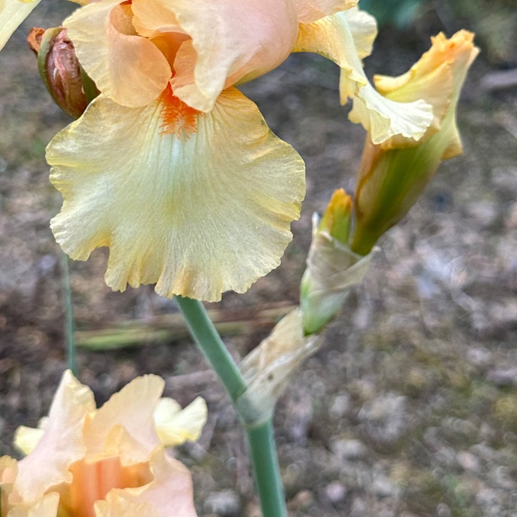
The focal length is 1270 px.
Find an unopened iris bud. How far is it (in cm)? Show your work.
Location: (405, 156)
Endpoints: (358, 252), (463, 30)
Span in pixels = √((463 - 358)² + (252 - 30)²) = 246 px
Real span ≈ 7.9 cm
Distance from the camera = focal length · real span / span in pixels = 1270 · 7.9 / 246 = 40.8 cm
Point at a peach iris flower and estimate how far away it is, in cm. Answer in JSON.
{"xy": [179, 37], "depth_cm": 33.9}
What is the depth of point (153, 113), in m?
0.335
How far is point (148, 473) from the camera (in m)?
0.381
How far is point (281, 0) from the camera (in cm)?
32.9
